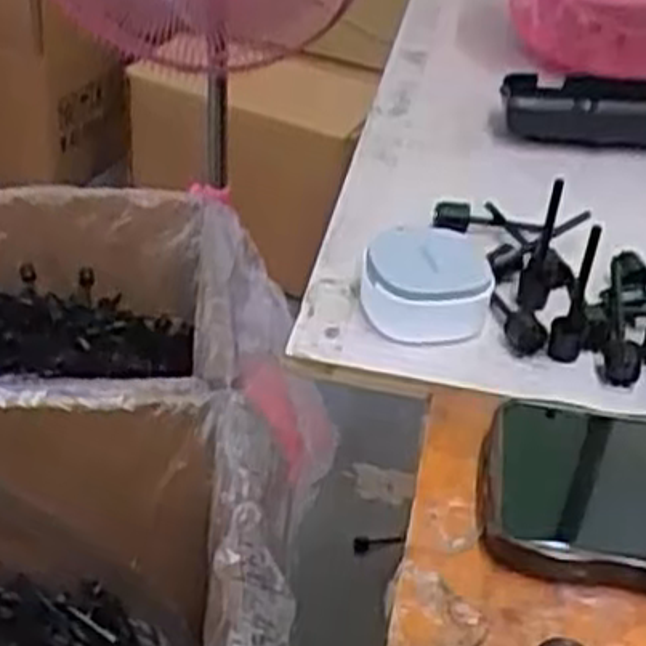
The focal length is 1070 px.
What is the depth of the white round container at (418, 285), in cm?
47.5
